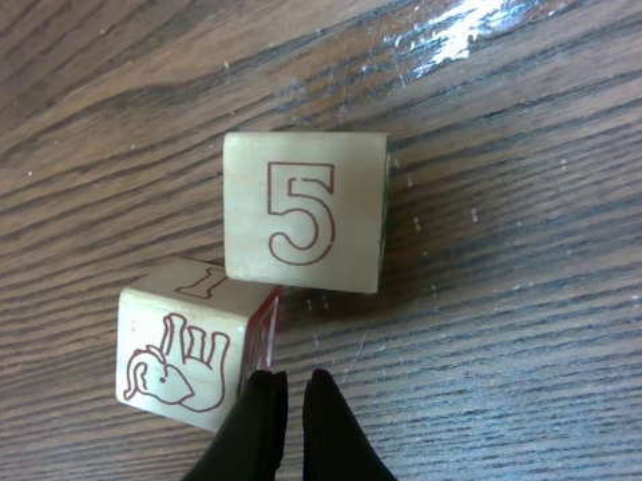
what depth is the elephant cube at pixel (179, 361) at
9.2 cm
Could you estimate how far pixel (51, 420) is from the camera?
14.3 cm
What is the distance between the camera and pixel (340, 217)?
7.9 cm
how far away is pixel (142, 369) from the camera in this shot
9.4 cm
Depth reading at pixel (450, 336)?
11.1 cm
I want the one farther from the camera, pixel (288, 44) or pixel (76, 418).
Pixel (76, 418)
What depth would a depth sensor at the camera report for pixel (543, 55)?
9.5 cm
